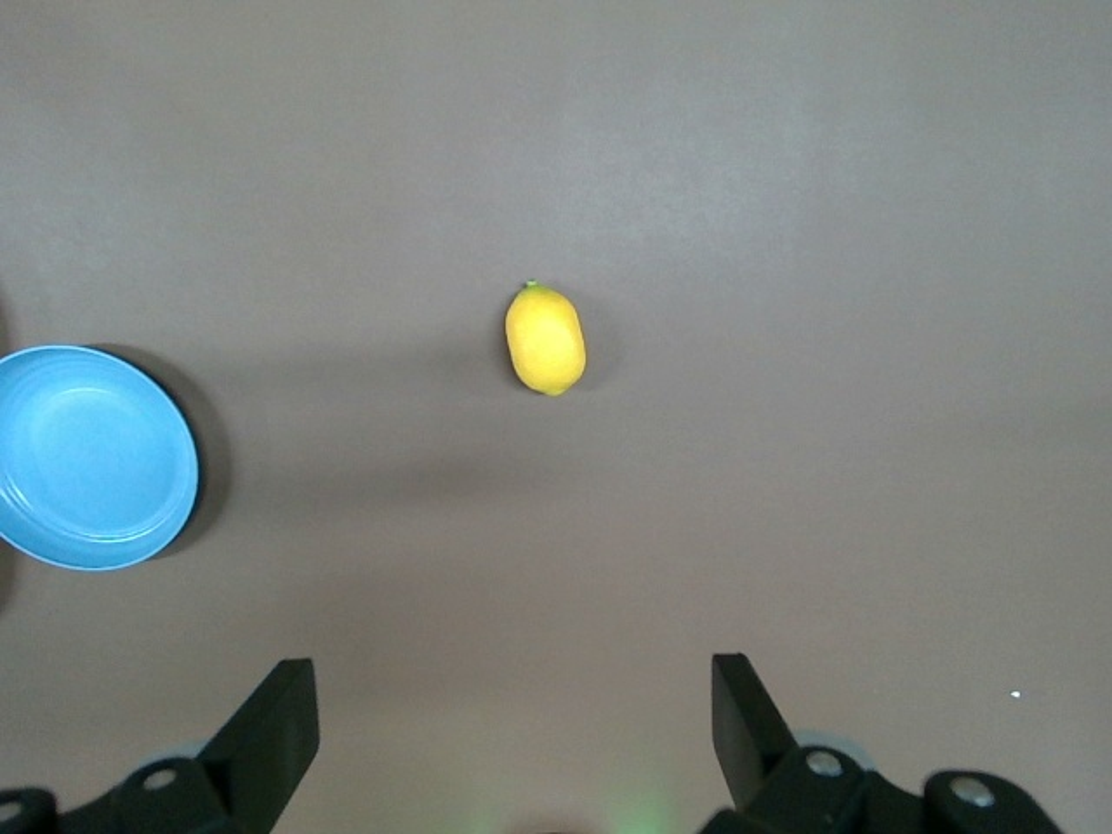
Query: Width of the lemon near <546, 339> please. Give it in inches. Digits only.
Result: 2.4
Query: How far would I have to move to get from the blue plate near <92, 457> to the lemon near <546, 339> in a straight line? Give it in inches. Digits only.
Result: 16.3
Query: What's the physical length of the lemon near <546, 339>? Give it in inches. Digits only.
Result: 3.6
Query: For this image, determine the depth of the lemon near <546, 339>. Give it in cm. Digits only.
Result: 51.7
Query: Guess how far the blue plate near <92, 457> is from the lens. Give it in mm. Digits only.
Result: 581
